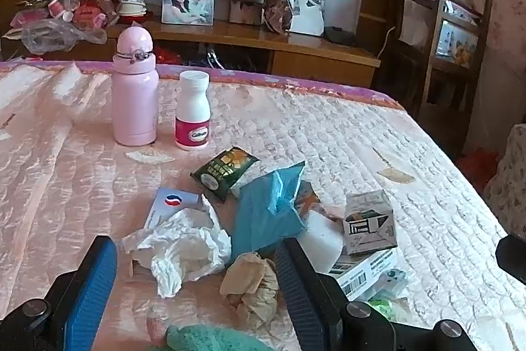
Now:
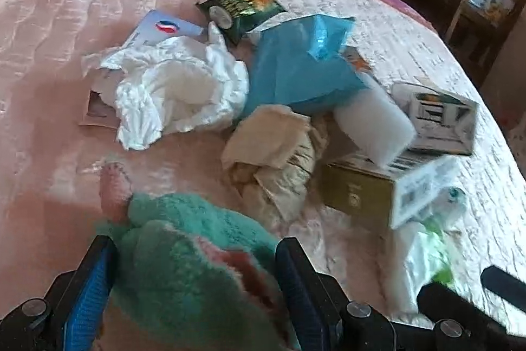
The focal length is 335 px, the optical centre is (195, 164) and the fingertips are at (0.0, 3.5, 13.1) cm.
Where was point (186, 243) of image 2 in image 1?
out of view
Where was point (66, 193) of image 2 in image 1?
[129, 326]
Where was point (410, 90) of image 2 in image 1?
[349, 208]
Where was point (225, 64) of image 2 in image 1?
[212, 237]
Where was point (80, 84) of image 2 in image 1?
[125, 256]
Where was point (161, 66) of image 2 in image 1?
[175, 244]
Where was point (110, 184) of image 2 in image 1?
[154, 329]
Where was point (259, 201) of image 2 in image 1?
[246, 313]
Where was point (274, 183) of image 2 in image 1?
[253, 301]
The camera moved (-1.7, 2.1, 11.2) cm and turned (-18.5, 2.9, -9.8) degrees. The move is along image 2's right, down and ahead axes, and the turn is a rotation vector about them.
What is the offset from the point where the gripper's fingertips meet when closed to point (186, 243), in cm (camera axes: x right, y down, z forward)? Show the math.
Same point in image 1: out of view, so can't triangulate
Depth ≈ 10.2 cm
Right of the camera = (x - centre x) * depth / focal length = (186 - 195) * 10.2 / 335 = -0.3 cm
Down from the camera = (y - centre y) * depth / focal length = (243 - 164) * 10.2 / 335 = 2.4 cm
Offset = (right, down, depth) - fingertips = (-0.3, 2.4, 10.2) - (0.0, 3.5, 13.1) = (-0.3, -1.1, -2.9) cm
Is that point where the fingertips would close? maybe
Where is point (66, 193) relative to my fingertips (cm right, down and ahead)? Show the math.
Same point in image 1: (129, 326)
Lens distortion: too large to triangulate
Depth ≈ 15.6 cm
Right of the camera ≈ -6.3 cm
Down from the camera ≈ 1.4 cm
Offset = (right, down, depth) - fingertips = (-6.3, 1.4, 15.6) - (0.0, 3.5, 13.1) = (-6.3, -2.1, 2.5) cm
Is that point where the fingertips would close? no
